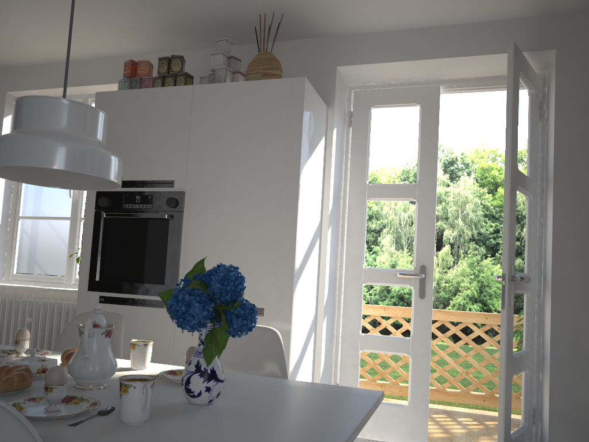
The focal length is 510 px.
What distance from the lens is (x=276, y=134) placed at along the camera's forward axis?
2.83 meters

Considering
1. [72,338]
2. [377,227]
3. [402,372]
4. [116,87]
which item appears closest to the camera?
[72,338]

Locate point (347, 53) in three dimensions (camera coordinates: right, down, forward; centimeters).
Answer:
(34, -106, 331)

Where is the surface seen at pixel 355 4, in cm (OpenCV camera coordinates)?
(35, -123, 298)

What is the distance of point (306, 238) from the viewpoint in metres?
2.91

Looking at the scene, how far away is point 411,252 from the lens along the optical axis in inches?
471

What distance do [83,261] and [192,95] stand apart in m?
1.21

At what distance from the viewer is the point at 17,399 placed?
1.23m

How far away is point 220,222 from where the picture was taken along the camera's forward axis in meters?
2.87

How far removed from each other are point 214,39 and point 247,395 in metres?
2.74

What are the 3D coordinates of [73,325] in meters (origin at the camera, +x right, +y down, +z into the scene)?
(-0.98, 0.46, 2.25)

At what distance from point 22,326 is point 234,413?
3.09 meters

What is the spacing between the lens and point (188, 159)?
9.79ft

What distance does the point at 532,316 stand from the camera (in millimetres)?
2995

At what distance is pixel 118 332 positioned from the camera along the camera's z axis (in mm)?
2167

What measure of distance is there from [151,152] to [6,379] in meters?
2.00

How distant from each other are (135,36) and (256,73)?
111 cm

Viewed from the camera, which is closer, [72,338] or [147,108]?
[72,338]

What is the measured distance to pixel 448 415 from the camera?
492cm

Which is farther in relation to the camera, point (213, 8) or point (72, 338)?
point (213, 8)

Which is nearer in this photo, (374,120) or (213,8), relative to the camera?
(213,8)

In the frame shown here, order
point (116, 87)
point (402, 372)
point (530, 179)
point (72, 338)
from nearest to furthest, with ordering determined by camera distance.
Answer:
point (72, 338)
point (530, 179)
point (116, 87)
point (402, 372)

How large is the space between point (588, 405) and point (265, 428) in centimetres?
228
